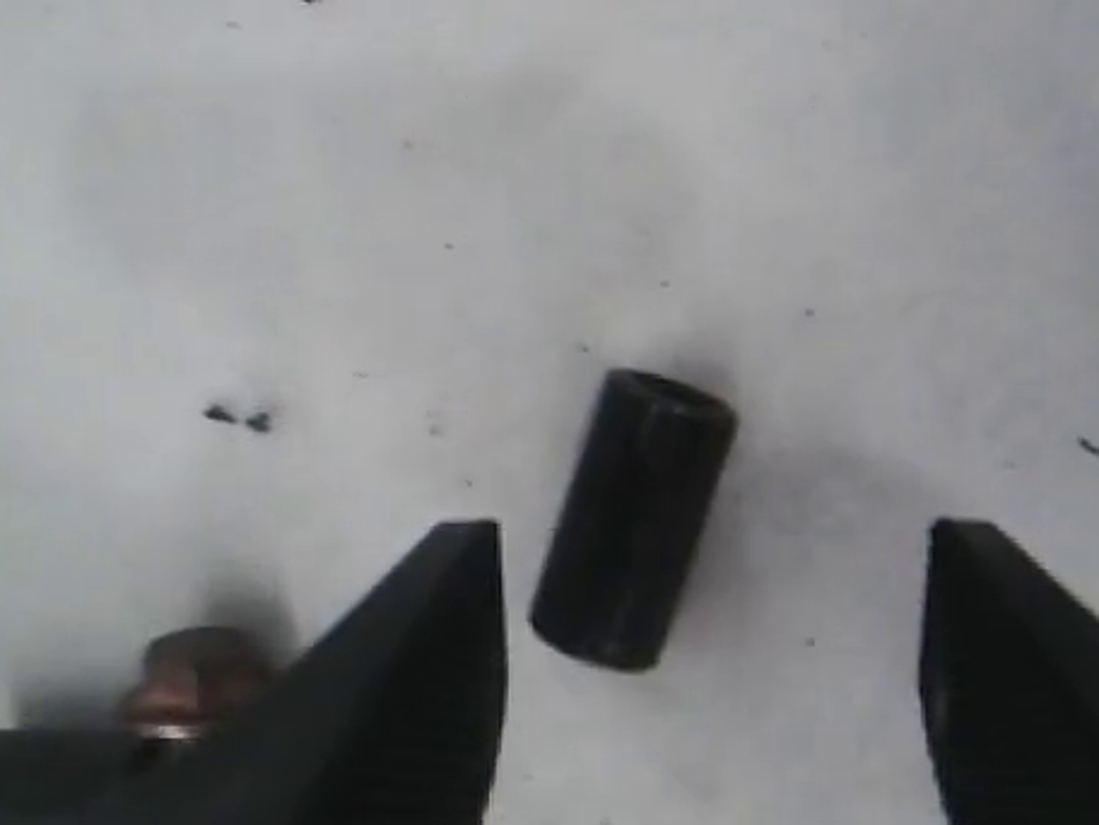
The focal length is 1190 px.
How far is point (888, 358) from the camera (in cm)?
14.9
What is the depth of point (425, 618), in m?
0.09
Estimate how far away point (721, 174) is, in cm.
15.5
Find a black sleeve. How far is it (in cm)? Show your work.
Position in the image: (632, 519)
Edges: (584, 663), (678, 381)
Apparent span = sqrt((678 - 584)^2 + (663 - 381)^2) = 297 px
True span: about 3.6 cm
Depth = focal length * true span / apparent span = 1190 * 3.6 / 297 = 14.4 cm
